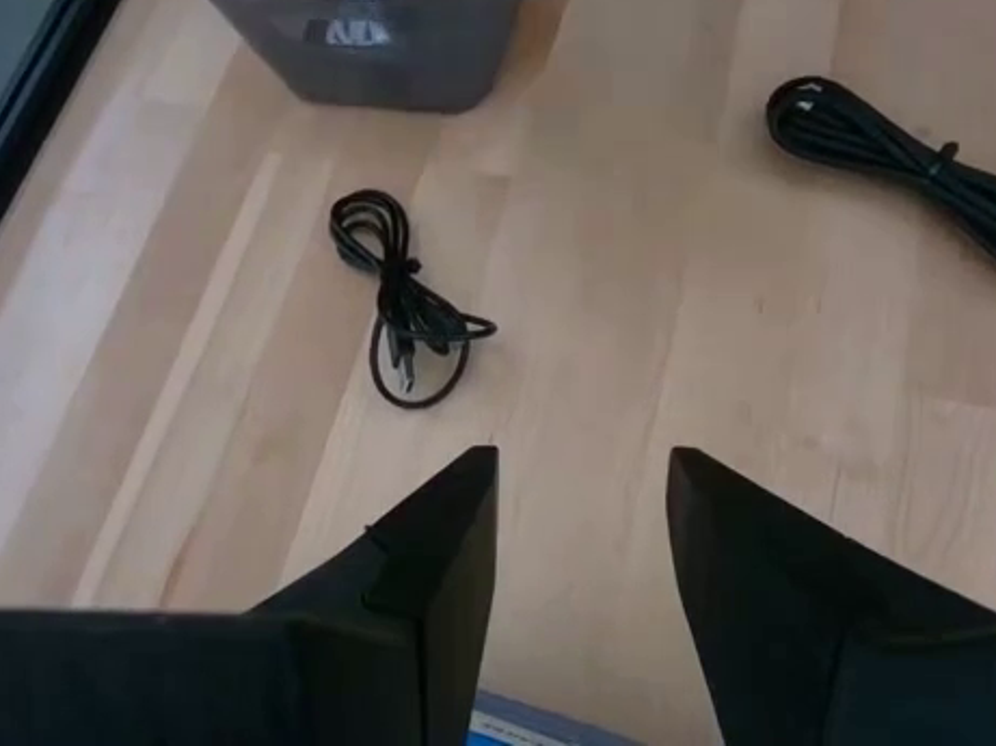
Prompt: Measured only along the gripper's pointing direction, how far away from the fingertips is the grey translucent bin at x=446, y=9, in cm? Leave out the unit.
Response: 26.0

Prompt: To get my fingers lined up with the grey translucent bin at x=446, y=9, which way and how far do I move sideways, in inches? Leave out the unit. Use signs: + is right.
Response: -1.7

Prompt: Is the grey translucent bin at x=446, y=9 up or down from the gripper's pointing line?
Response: up

